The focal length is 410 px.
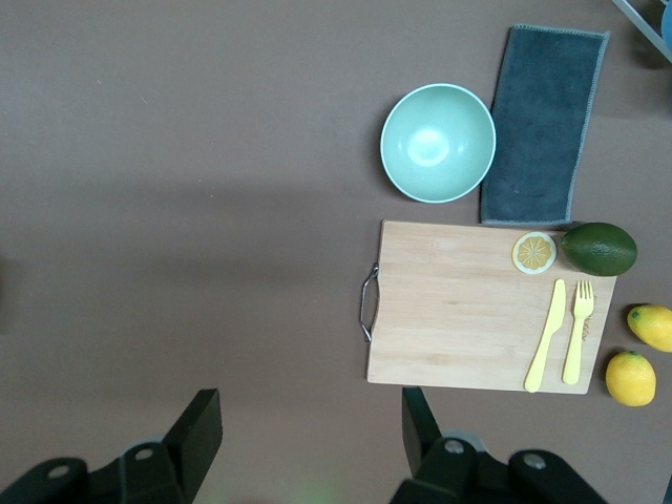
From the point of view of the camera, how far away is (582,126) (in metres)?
0.509

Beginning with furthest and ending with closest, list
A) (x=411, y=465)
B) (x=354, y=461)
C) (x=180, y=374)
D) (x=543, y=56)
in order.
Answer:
(x=354, y=461)
(x=180, y=374)
(x=543, y=56)
(x=411, y=465)

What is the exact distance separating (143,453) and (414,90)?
48.7 cm

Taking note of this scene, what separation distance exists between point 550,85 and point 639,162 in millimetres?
161

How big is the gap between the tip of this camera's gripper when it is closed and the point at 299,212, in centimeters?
38.8

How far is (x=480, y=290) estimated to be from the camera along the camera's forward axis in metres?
0.554

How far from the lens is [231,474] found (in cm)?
63.1

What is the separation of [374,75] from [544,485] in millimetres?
483

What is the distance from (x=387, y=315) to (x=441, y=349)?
9.3 cm

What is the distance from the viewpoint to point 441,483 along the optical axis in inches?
3.58

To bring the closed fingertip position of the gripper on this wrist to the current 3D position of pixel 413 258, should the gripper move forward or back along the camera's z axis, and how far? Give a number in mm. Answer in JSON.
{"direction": "forward", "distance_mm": 377}

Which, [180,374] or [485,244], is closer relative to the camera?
[485,244]

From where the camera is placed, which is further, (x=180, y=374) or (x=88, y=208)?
(x=180, y=374)

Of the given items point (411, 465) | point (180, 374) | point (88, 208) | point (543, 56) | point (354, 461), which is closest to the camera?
point (411, 465)

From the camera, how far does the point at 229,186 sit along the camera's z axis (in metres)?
0.522

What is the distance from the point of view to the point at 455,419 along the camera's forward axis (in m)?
0.609

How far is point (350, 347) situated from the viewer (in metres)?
0.580

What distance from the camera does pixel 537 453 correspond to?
103 millimetres

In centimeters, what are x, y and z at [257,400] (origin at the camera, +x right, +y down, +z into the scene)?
(-11.9, 21.7, 60.0)

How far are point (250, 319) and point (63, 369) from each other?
286 mm

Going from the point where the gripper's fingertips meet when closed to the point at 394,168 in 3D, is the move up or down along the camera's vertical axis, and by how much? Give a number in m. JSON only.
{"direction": "up", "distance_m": 0.163}

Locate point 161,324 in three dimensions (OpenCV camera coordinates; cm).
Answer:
(-24.9, 10.0, 56.8)

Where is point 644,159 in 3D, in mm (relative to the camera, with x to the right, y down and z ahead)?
(398, -123, 523)

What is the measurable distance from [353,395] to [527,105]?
0.458 m

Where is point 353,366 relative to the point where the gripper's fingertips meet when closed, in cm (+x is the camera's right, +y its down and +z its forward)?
(3.2, 10.4, 42.4)

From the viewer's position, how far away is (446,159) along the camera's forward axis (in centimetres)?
50.6

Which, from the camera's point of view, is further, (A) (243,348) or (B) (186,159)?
(A) (243,348)
